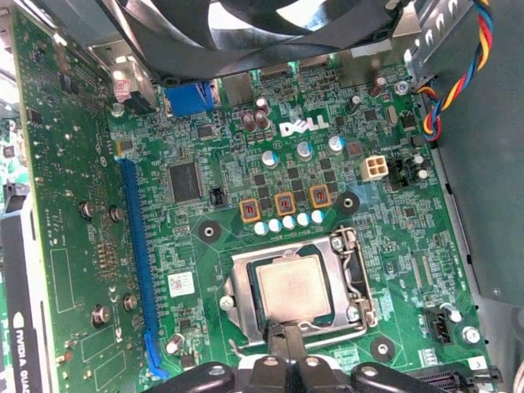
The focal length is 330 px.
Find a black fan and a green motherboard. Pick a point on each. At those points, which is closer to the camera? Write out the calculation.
Black fan: pixel (177, 37), depth ≈ 11.2 cm
Green motherboard: pixel (205, 151), depth ≈ 17.9 cm
Compare the depths: 11.2 < 17.9
Closer: black fan
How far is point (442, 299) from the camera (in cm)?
16.3
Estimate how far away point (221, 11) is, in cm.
11.2
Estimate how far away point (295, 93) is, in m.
0.180
